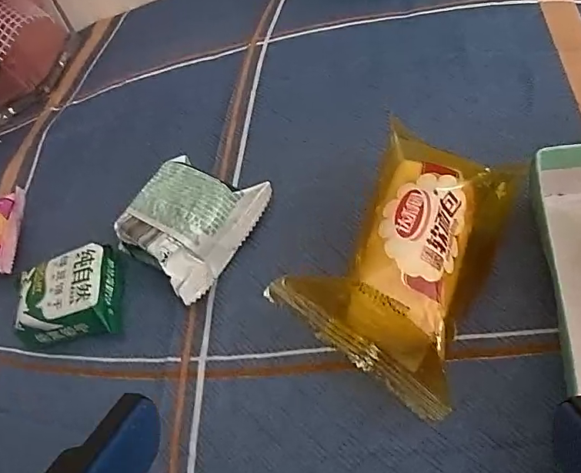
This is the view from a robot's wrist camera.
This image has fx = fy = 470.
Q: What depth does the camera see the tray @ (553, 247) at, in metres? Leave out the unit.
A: 0.152
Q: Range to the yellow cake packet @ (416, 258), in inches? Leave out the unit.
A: 5.8
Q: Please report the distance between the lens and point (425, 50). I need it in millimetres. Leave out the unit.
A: 270
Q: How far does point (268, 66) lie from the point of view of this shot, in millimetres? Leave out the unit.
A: 308
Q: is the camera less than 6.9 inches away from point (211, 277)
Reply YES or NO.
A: NO
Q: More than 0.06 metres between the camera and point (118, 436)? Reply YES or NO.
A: YES
